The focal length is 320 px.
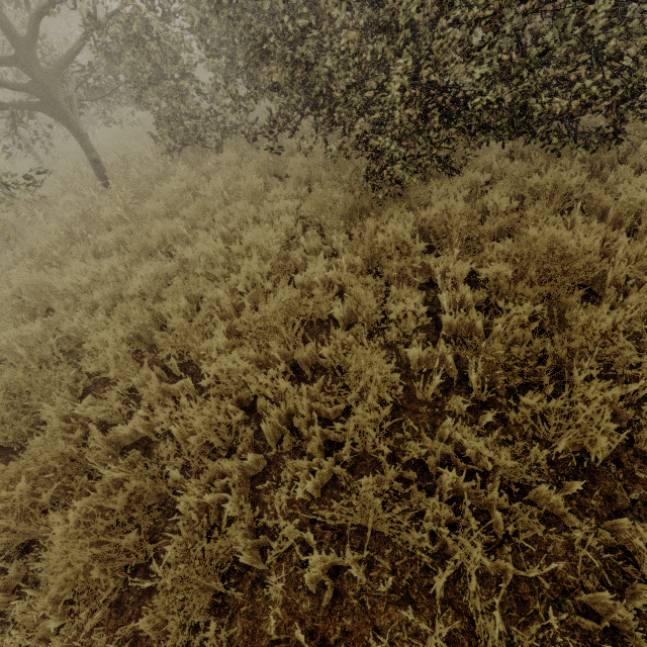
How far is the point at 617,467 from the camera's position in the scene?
2.36 metres

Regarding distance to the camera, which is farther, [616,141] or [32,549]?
[616,141]

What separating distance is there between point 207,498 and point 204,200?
5.74m

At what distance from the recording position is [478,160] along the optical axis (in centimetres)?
512

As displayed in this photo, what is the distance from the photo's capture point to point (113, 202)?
22.0 feet

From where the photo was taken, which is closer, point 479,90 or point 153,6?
point 479,90

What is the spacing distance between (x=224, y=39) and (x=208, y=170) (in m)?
2.94

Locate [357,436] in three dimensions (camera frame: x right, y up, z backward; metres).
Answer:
(0.27, -0.90, -2.59)

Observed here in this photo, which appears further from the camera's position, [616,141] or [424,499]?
[616,141]

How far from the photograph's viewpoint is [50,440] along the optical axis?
2963mm

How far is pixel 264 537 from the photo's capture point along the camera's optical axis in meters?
2.33

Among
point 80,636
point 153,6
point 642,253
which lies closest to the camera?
point 80,636

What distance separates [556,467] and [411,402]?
1.15 meters

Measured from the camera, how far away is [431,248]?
4.56 metres

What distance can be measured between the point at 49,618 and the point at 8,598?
356 millimetres

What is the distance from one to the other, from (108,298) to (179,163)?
4.04m

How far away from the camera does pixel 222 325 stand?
3604mm

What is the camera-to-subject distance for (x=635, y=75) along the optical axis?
143 inches

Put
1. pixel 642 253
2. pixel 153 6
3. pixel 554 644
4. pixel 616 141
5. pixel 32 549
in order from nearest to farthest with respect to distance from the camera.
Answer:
pixel 554 644, pixel 32 549, pixel 642 253, pixel 616 141, pixel 153 6

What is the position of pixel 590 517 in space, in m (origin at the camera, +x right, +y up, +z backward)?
(1.81, -1.31, -2.20)

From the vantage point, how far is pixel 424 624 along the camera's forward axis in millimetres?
1941

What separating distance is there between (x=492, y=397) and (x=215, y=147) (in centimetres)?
868

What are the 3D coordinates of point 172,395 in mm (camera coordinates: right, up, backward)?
(-1670, -799, -3574)
